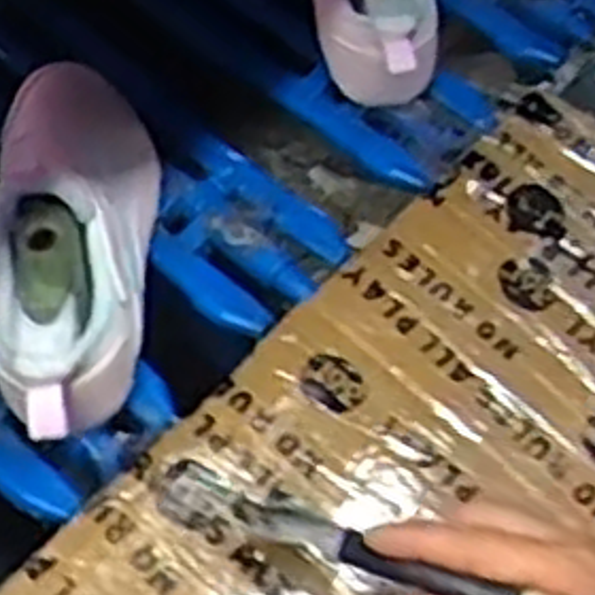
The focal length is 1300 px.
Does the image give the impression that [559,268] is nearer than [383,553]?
No

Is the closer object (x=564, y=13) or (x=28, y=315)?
(x=28, y=315)

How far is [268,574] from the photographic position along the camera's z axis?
0.61 meters

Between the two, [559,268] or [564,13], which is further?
[564,13]

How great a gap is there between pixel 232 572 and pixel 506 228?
241 mm

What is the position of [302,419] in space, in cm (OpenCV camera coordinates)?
(0.3, 5.9, 64.1)

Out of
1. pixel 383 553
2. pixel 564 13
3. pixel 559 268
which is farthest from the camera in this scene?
pixel 564 13

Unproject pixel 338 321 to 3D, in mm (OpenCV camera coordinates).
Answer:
(21, 12, 669)

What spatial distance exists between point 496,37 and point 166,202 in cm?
27.4

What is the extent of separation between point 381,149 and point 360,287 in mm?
144

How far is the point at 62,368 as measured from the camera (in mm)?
600

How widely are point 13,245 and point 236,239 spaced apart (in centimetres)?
14.7

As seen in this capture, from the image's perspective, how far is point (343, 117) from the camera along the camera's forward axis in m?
0.80

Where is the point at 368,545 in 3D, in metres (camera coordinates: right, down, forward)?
(0.031, 0.104, 0.561)

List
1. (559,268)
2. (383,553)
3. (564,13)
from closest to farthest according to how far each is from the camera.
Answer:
(383,553) → (559,268) → (564,13)

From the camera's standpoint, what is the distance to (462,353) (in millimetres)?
671

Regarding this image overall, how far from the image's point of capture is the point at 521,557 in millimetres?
542

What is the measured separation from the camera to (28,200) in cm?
62.4

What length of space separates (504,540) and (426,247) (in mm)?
198

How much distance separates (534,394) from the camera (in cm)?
66.6

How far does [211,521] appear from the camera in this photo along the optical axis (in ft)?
2.02

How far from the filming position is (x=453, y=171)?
28.64 inches

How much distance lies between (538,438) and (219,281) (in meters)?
0.20
